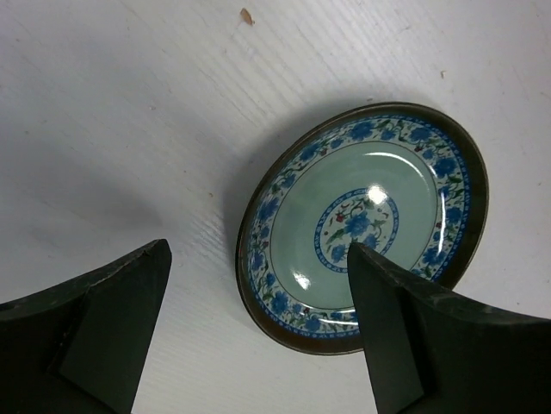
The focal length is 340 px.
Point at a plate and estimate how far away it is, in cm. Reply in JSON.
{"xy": [387, 177], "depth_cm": 18.4}
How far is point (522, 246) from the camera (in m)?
0.244
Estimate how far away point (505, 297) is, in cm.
26.3
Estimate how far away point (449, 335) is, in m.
0.063
